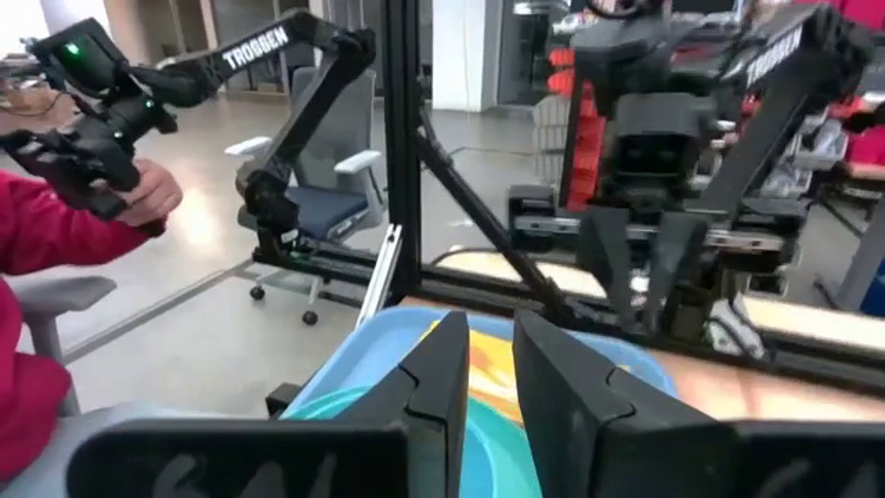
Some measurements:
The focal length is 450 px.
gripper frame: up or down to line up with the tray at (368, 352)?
Down.
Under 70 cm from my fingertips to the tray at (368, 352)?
Yes.
